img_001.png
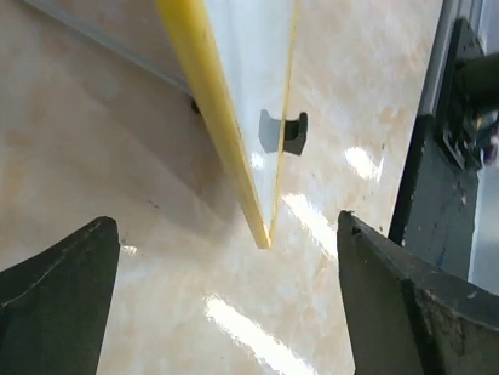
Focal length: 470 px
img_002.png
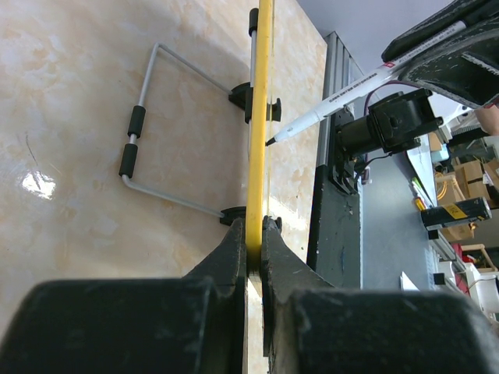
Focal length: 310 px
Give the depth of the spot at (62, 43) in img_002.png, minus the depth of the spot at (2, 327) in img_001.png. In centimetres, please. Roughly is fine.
16 cm
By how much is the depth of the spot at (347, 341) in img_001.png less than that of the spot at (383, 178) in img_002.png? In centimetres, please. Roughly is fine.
35 cm
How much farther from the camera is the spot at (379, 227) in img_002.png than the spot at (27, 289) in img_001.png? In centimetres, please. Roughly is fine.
51 cm
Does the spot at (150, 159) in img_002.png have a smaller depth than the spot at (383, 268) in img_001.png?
no
